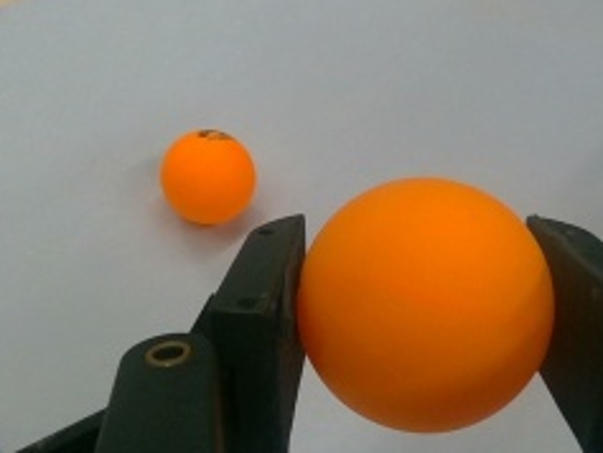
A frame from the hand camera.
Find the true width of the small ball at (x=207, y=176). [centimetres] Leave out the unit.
3.8
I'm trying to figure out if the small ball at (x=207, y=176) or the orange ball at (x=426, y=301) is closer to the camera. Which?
orange ball
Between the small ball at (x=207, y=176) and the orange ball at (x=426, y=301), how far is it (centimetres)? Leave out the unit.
16.6
